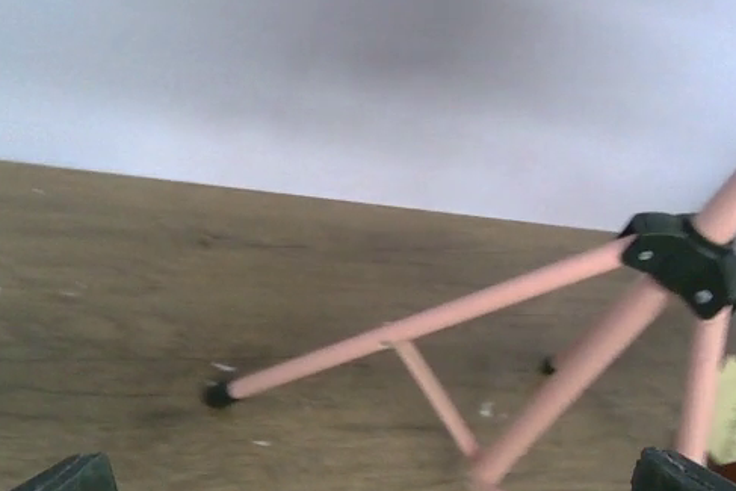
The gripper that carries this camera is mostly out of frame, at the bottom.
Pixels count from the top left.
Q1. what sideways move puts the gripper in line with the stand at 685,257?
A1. Right: 14.6 cm

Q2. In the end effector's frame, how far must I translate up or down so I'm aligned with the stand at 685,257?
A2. Down: 3.8 cm

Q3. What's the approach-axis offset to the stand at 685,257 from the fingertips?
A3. 18.0 cm

